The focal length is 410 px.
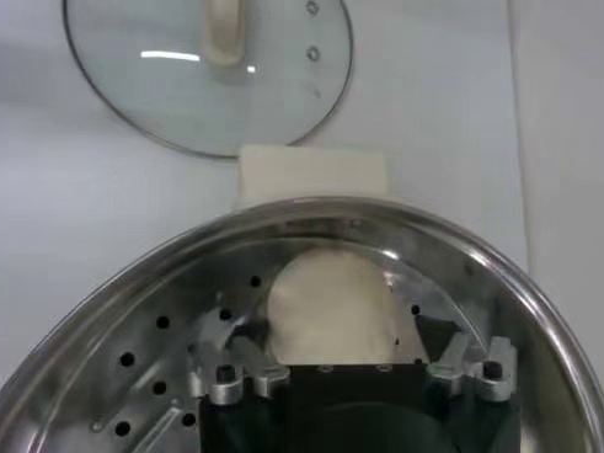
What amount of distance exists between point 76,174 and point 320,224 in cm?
25.4

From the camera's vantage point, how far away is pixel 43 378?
0.153m

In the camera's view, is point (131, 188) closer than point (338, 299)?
No

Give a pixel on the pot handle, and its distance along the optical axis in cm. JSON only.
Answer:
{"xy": [309, 176], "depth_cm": 21.0}

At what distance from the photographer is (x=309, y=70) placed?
17.37 inches

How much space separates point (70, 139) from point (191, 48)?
0.145 metres

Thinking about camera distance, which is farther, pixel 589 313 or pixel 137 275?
pixel 589 313

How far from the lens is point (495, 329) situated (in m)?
0.253

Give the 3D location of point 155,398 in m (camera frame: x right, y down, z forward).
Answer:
(-0.077, 0.090, 0.216)

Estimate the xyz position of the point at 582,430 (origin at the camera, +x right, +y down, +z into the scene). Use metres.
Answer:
(0.157, 0.114, 0.214)

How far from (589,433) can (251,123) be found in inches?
14.35

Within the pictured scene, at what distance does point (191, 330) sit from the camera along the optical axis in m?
0.227

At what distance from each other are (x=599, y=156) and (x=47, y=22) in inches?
25.40

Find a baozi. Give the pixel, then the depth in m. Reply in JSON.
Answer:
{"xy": [330, 308], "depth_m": 0.226}

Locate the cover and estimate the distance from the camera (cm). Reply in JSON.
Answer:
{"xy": [207, 62], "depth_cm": 41.6}

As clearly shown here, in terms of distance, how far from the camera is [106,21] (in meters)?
0.400

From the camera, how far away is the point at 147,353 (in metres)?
0.219

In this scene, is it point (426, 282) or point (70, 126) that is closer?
point (426, 282)

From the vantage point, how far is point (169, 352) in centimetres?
22.2

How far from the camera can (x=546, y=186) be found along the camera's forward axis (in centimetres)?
47.9
